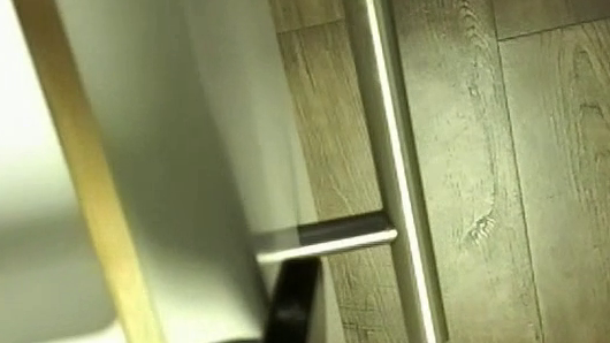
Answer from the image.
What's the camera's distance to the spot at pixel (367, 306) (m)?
1.074
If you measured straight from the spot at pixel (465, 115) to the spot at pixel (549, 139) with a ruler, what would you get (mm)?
109
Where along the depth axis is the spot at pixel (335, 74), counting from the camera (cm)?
98.7
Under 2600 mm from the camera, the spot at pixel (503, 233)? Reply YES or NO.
YES.
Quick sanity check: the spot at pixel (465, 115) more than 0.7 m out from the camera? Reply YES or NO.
YES.
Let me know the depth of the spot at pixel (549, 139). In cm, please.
100.4
